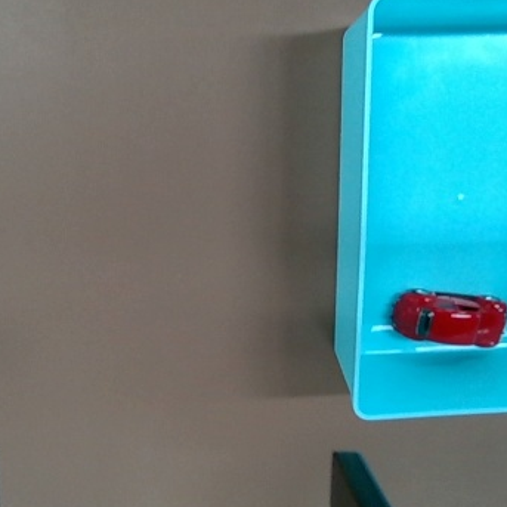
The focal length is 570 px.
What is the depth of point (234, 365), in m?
0.54
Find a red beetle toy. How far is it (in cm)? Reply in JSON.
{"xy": [454, 320], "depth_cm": 48.8}
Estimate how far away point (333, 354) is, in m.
0.54
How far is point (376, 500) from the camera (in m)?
0.12
